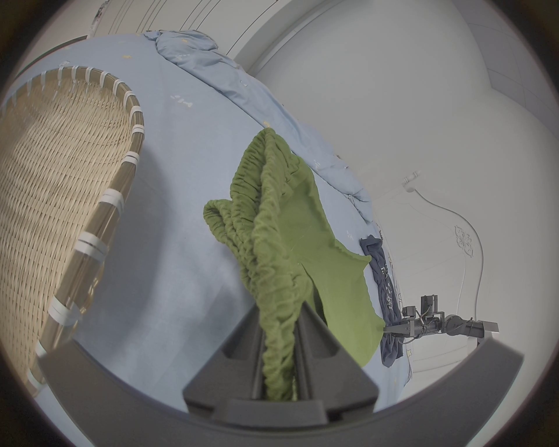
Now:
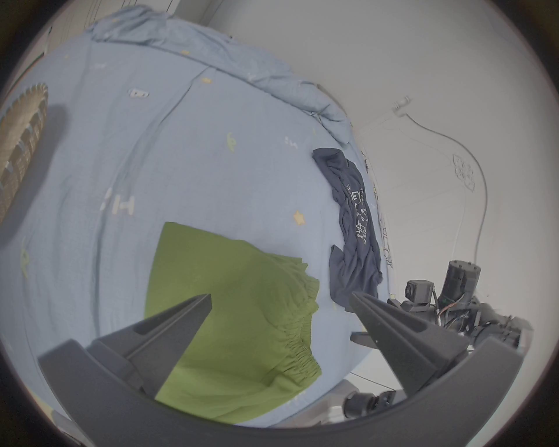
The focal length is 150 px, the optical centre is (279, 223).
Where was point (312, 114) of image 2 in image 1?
[348, 197]
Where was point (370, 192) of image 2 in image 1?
[388, 263]
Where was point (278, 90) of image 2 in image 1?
[333, 179]
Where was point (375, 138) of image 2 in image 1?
[388, 211]
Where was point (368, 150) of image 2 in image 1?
[381, 221]
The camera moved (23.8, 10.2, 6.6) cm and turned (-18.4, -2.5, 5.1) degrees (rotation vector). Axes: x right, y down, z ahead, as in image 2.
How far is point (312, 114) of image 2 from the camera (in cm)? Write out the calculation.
Same point in image 1: (348, 197)
Lens distortion: too large to triangulate
Depth by eye ≈ 61.3 cm
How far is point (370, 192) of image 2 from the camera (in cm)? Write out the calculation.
Same point in image 1: (388, 263)
Lens distortion: too large to triangulate
Depth by eye ≈ 78.7 cm
